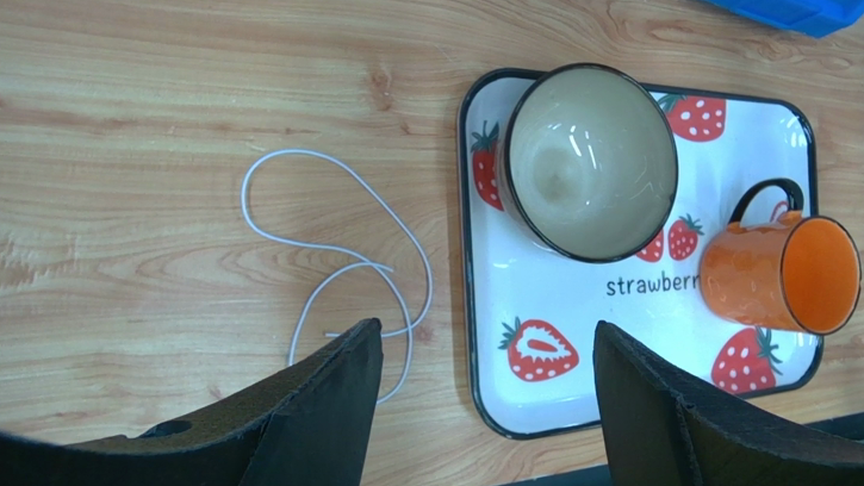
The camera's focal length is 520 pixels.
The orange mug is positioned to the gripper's right.
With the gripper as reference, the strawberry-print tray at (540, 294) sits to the right.
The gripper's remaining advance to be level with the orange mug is 15.5 cm.
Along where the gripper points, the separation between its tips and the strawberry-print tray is 15.3 cm.
